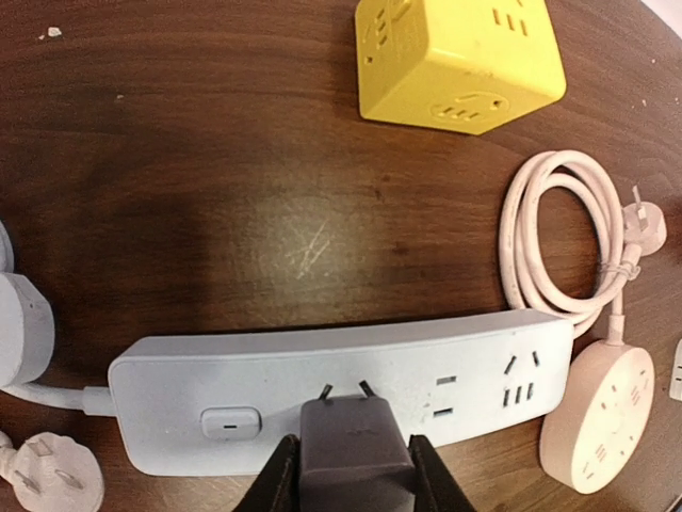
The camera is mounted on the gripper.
nearer to lens (the dark grey plug at pixel (353, 452) / the spot at pixel (145, 290)): The dark grey plug at pixel (353, 452)
the spot at pixel (168, 38) camera distance: 11 cm
the spot at pixel (145, 290) to the dark grey plug at pixel (353, 452) straight line: 9 cm
closest between the spot at pixel (149, 200) and the spot at pixel (626, 480): The spot at pixel (149, 200)
